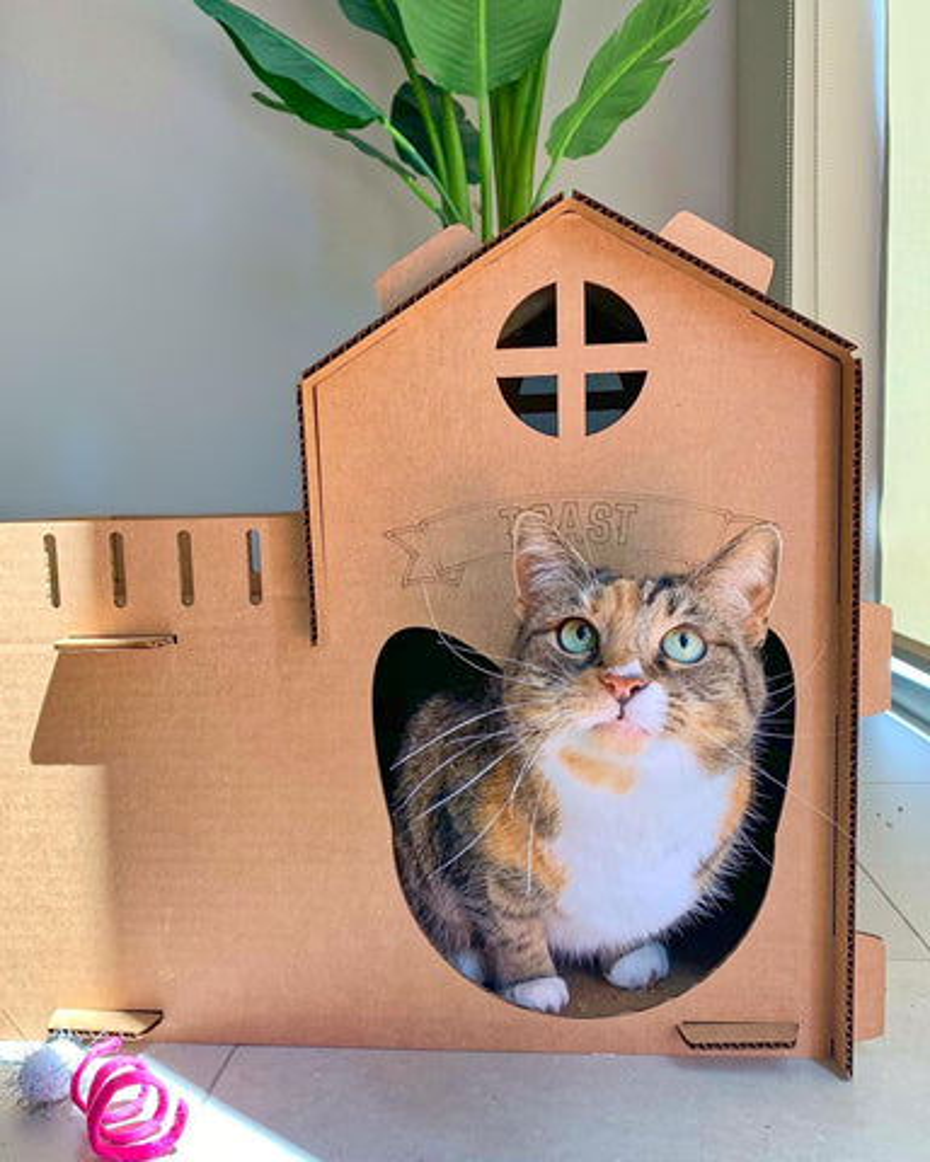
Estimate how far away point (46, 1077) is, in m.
0.497
